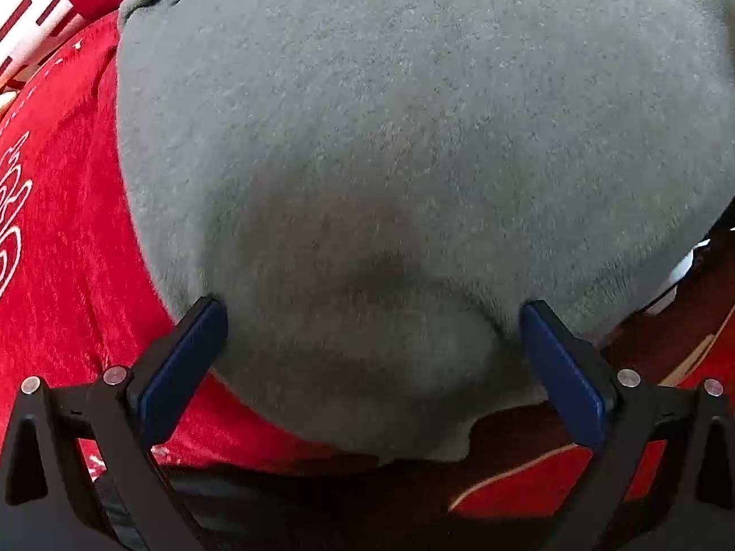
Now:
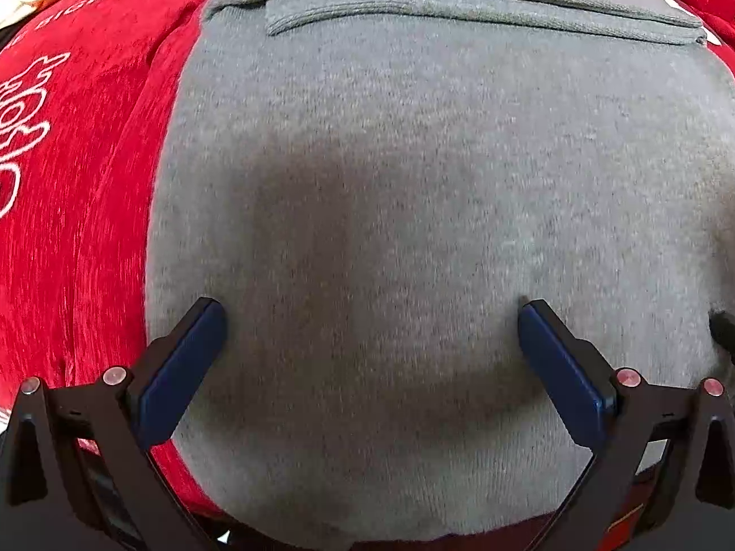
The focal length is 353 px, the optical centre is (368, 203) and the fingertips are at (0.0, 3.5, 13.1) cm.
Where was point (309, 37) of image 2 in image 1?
out of view
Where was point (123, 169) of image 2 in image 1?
[100, 173]
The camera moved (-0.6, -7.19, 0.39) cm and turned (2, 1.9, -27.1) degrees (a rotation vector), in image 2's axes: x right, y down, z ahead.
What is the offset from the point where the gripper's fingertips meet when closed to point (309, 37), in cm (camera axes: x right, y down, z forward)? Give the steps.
Match in image 1: out of view, so can't triangulate
Depth: about 16.6 cm
Right of the camera: about -3.0 cm
Down from the camera: about -8.6 cm
From the fingertips = (right, down, depth) - fingertips = (-3.0, -8.6, 16.6) - (0.0, 3.5, 13.1) = (-3.0, -12.1, 3.5) cm
Between the fingers? no
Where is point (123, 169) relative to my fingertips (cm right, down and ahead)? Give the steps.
Match in image 1: (100, 173)
Lens distortion: too large to triangulate
Depth: about 15.0 cm
Right of the camera: about -12.7 cm
Down from the camera: about -1.8 cm
From the fingertips = (right, down, depth) - fingertips = (-12.7, -1.8, 15.0) - (0.0, 3.5, 13.1) = (-12.7, -5.3, 1.9) cm
Between the fingers? no
